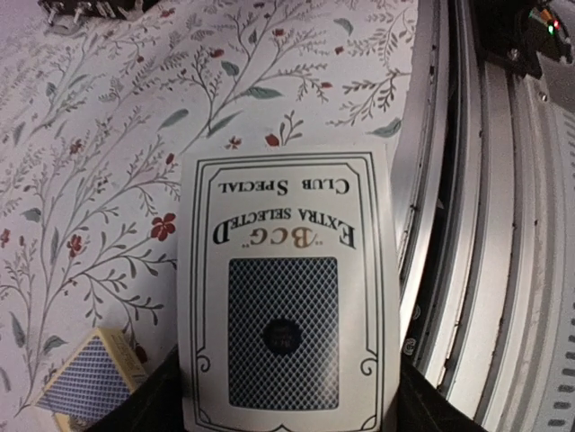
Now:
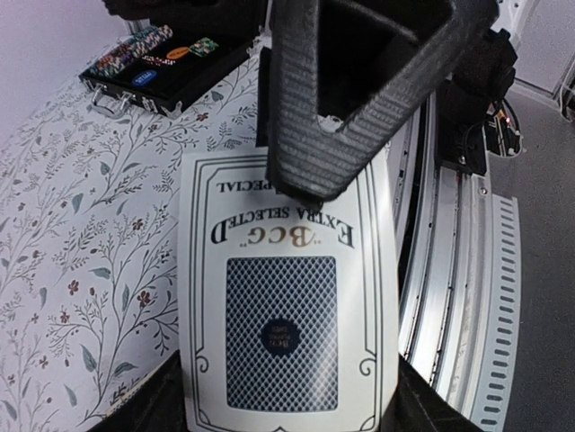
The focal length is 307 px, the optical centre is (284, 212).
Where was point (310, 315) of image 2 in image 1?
moved
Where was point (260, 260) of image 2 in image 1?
moved
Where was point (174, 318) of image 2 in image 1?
[109, 271]
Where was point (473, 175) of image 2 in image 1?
[527, 77]
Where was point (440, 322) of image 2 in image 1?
[503, 277]
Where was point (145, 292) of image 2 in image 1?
[75, 237]
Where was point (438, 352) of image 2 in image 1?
[500, 321]
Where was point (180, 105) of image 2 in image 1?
[140, 3]
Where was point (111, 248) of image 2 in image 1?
[44, 182]
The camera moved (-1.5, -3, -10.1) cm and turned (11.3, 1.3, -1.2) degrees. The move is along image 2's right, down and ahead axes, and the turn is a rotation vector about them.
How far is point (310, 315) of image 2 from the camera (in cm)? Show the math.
Same point in image 1: it moved, so can't triangulate
Depth ≈ 7.3 cm
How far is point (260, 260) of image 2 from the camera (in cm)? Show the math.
Same point in image 1: it moved, so can't triangulate
Depth ≈ 7.9 cm
